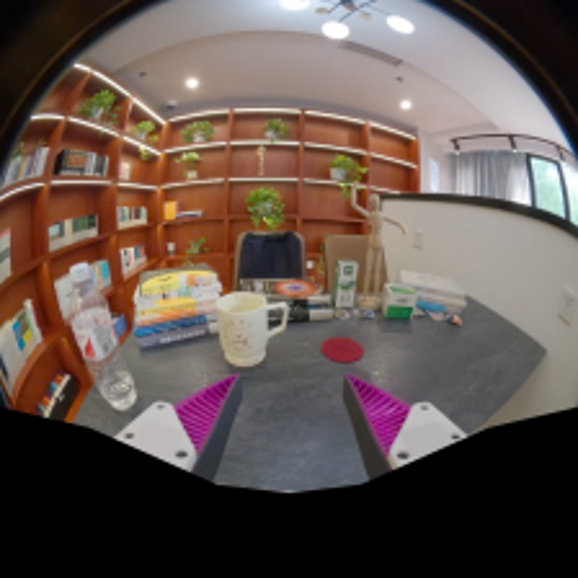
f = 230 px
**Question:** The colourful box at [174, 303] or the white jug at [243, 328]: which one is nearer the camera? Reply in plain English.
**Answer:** Between the colourful box at [174, 303] and the white jug at [243, 328], the one that comes first in depth is the white jug.

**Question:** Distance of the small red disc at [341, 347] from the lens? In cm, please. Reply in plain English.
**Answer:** The depth at the small red disc at [341, 347] is 44.7 centimeters.

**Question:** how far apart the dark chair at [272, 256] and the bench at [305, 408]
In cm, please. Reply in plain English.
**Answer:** The straight-line distance between the dark chair at [272, 256] and the bench at [305, 408] is 93.4 centimeters.

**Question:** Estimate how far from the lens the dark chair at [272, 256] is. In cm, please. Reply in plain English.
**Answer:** The dark chair at [272, 256] has a depth from the camera of 115.6 centimeters.

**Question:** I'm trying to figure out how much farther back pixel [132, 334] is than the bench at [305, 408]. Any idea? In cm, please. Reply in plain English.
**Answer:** Subtracting the depth of the bench at [305, 408] from that of pixel [132, 334] gives 14.7 centimeters.

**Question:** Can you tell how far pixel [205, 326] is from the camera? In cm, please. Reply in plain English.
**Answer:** The picture puts pixel [205, 326] at a depth of 46.9 centimeters.

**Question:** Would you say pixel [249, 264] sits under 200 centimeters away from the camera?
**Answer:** Yes.

